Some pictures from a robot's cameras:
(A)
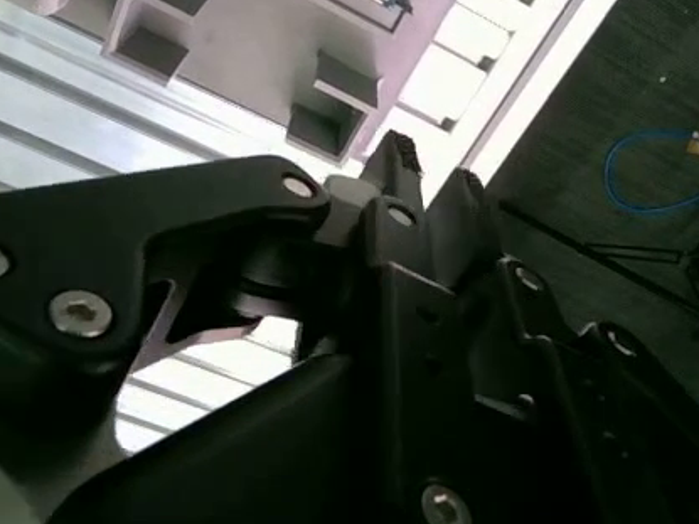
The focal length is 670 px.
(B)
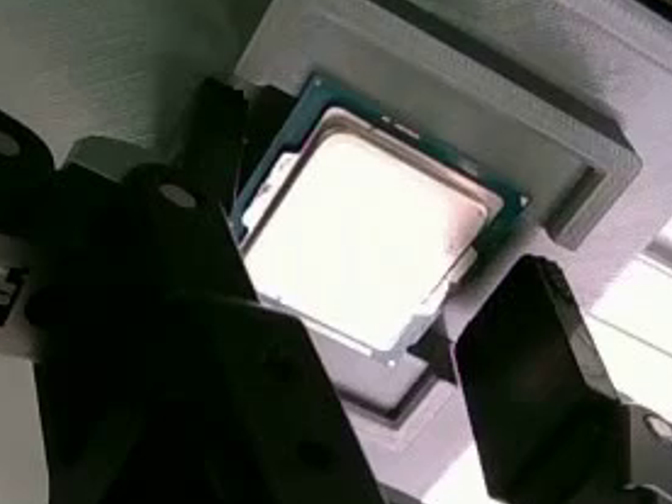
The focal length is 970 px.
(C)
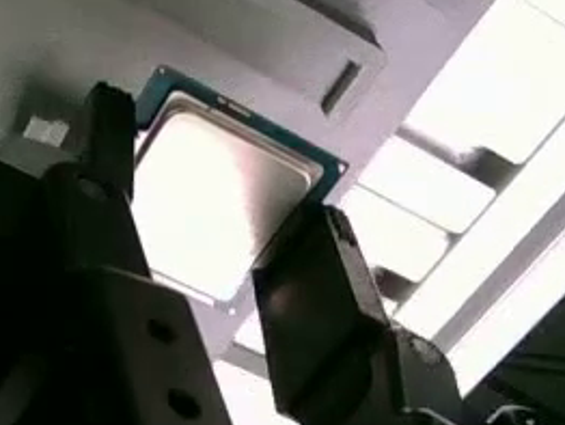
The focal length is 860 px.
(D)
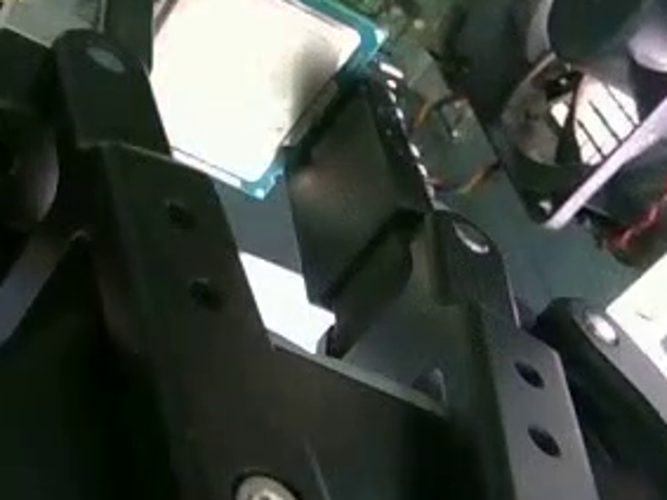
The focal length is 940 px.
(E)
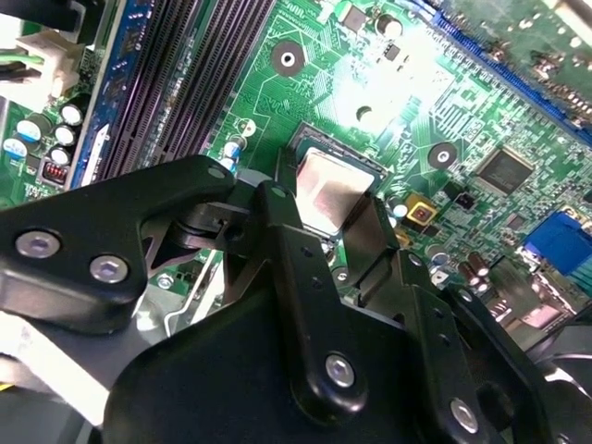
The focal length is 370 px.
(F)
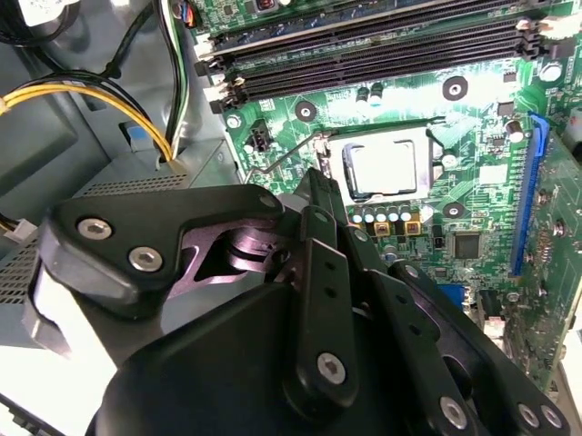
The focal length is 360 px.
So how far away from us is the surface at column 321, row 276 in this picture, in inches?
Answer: The camera is 3.4 in from the surface at column 321, row 276.
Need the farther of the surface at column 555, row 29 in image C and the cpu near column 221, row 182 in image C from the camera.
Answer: The surface at column 555, row 29 in image C is further away.
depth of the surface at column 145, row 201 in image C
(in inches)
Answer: Estimated at 5.8 in.
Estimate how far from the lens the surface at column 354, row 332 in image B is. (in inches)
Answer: That's 6.0 in.
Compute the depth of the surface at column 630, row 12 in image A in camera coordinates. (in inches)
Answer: The depth is 44.8 in.
